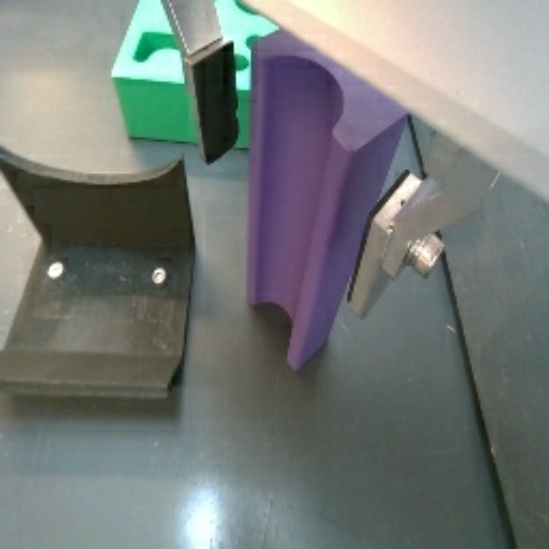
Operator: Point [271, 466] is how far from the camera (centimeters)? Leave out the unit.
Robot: 20.8
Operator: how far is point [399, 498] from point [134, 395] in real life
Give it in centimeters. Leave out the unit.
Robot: 16.7
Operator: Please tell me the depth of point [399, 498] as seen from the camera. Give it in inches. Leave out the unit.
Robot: 8.1
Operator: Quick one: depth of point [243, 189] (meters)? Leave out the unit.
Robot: 0.302
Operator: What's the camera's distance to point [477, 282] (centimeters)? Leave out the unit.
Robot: 25.2
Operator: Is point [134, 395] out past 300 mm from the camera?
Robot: No
